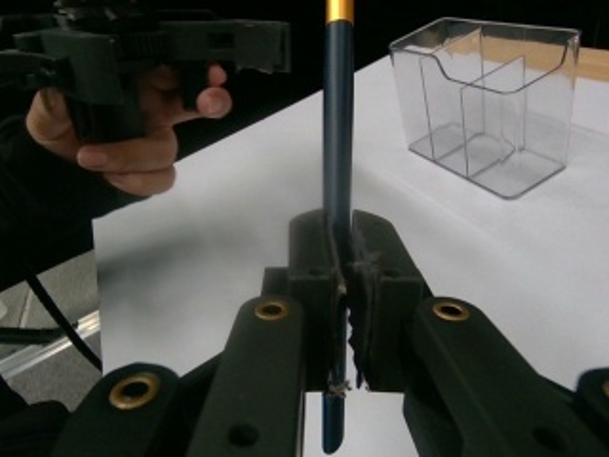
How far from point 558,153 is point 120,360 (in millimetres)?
355

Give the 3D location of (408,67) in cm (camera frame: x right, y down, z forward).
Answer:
(8.3, -12.9, 33.2)

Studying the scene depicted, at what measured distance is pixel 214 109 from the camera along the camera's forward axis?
0.23 meters

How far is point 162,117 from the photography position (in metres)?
0.26

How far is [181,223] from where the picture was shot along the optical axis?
1.397 ft

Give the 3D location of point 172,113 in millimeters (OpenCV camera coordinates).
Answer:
(-86, -75, 266)

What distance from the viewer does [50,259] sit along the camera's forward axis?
1494 mm

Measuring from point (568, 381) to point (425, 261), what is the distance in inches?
4.29

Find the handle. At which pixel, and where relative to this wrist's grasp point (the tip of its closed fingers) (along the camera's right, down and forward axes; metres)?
[335, 124], offset (0.000, -0.028, -0.025)

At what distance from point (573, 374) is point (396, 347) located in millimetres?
177

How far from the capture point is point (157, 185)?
26.4 cm

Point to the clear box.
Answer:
(488, 105)

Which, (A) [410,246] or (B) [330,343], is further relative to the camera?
(A) [410,246]

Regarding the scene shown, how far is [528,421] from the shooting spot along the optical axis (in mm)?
50

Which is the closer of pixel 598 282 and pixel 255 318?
pixel 255 318

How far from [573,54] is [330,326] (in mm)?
271

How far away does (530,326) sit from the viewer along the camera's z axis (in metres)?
0.23

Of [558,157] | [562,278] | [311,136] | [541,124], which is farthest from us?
[311,136]

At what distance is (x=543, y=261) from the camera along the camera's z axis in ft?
0.85
